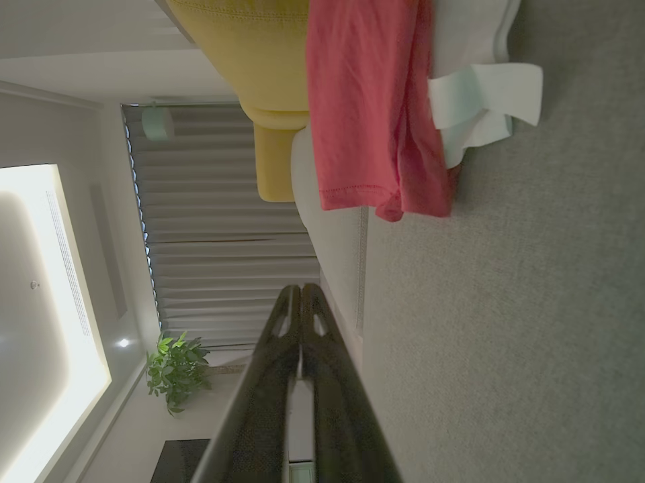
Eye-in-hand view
Question: Please determine how far apart the point at 177,217 and the point at 545,74 are.
[A] 4.05 m
[B] 1.23 m
[C] 2.23 m
[D] 0.67 m
Answer: A

Question: How much greater is the camera distance to the point at 177,217 than to the point at 71,162?
[A] 1.53 m
[B] 0.83 m
Answer: B

Question: Depth-wise, the point at 423,18 or the point at 247,279: which comes first?
[A] the point at 247,279
[B] the point at 423,18
Answer: B

Question: Let me know the depth of the point at 447,443.
[A] 0.45 m
[B] 0.22 m
[C] 0.91 m
Answer: B

Question: Determine whether the point at 178,223 is located at a distance greater than 1.5 m from the camera.
[A] Yes
[B] No
Answer: A

Question: Let me know the depth of the point at 545,74.
[A] 0.26 m
[B] 0.15 m
Answer: B

Question: What is the true 3D distance from the point at 247,279 to the point at 423,18?
[A] 1.99 m
[B] 0.48 m
[C] 0.98 m
[D] 4.06 m
Answer: D

Question: Please estimate how far the point at 447,443 lies from the point at 178,223.
[A] 4.01 m
[B] 6.27 m
Answer: A

